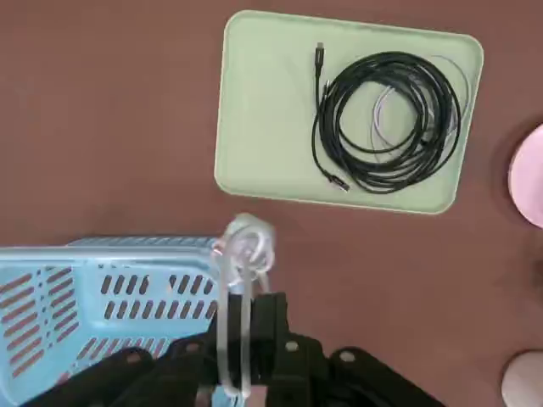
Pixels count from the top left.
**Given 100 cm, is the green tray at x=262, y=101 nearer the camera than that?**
Yes

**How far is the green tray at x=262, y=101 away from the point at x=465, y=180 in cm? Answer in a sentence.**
The distance from the green tray at x=262, y=101 to the point at x=465, y=180 is 34.2 cm.

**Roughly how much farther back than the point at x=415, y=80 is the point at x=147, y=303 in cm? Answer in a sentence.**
Relative to the camera, the point at x=147, y=303 is deeper than the point at x=415, y=80 by 7.5 cm.

